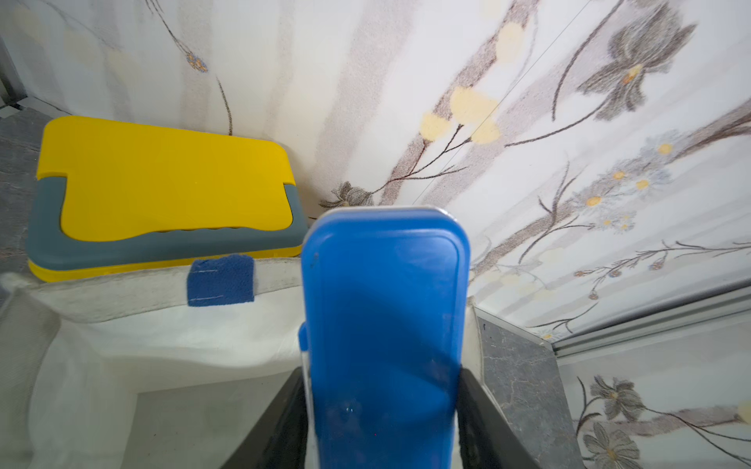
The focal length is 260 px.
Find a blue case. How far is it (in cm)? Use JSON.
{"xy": [384, 259], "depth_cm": 7.2}
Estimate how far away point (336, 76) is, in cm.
32.5
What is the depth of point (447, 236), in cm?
7.2
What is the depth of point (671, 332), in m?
0.543
